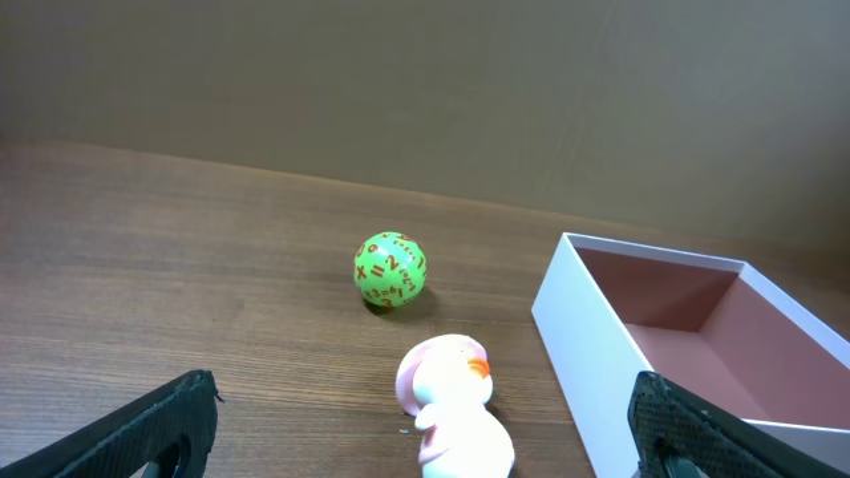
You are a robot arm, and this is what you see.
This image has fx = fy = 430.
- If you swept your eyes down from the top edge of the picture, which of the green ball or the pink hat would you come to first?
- the green ball
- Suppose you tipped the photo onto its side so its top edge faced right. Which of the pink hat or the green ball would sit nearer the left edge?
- the pink hat
